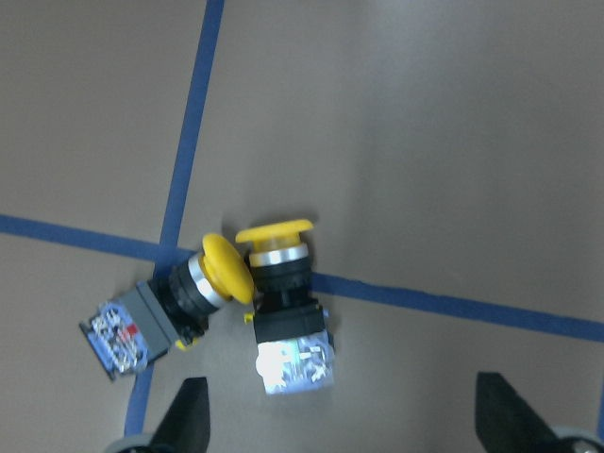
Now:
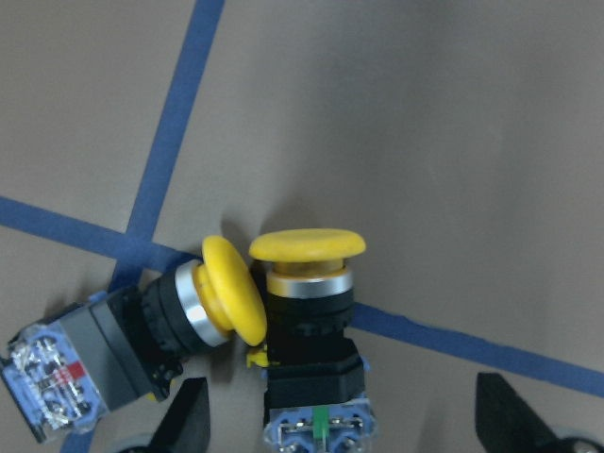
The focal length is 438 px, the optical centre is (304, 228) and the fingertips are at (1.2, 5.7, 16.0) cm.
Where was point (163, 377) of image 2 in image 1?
[188, 334]
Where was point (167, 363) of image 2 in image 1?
[191, 325]
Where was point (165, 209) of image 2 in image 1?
[184, 223]
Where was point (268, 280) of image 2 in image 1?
[250, 257]
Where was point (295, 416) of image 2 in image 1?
[276, 349]
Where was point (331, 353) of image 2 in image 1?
[297, 302]
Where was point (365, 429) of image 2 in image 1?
[325, 356]
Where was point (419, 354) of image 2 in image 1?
[373, 307]
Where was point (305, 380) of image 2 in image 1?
[280, 321]
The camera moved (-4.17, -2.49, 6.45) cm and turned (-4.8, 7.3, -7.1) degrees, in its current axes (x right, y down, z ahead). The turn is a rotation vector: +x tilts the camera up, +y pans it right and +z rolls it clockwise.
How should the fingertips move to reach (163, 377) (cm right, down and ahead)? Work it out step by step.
In image 1: (188, 334)
Lens distortion: small
Without the rotation = (188, 334) rotated by (4.8, -7.3, 7.1) degrees = (118, 281)
Shift in y = 281 − 377 = -96 px
Pixels from centre = 281 − 228 = 53 px
Depth = (focal length × move down − pixels from centre × move ahead) ÷ shift = (438 × (-2.49) − 53 × 6.45) ÷ (-96) = (-1090.62 − 341.85) ÷ (-96) = -1432.47 ÷ (-96) = 14.9 cm
Right of the camera = (x − centre x) × depth ÷ focal length = (163 − 304) × 14.9 ÷ 438 = -4.8 cm
Down from the camera = (y − centre y) × depth ÷ focal length = (377 − 228) × 14.9 ÷ 438 = 5.1 cm
Offset = (right, down, depth) − fingertips = (-4.8, 5.1, 14.9) − (1.2, 5.7, 16.0) = (-6.0, -0.6, -1.1) cm
Between the fingers? no
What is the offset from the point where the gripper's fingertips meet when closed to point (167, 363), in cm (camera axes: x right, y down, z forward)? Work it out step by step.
In image 1: (191, 325)
Lens distortion: small
Without the rotation = (191, 325) rotated by (4.8, -7.3, 7.1) degrees = (122, 272)
Shift in y = 272 − 363 = -91 px
Pixels from centre = 272 − 228 = 44 px
Depth = (focal length × move down − pixels from centre × move ahead) ÷ shift = (438 × (-2.49) − 44 × 6.45) ÷ (-91) = (-1090.62 − 283.8) ÷ (-91) = -1374.42 ÷ (-91) = 15.1 cm
Right of the camera = (x − centre x) × depth ÷ focal length = (167 − 304) × 15.1 ÷ 438 = -4.7 cm
Down from the camera = (y − centre y) × depth ÷ focal length = (363 − 228) × 15.1 ÷ 438 = 4.7 cm
Offset = (right, down, depth) − fingertips = (-4.7, 4.7, 15.1) − (1.2, 5.7, 16.0) = (-5.9, -1.0, -0.9) cm
Between the fingers? no
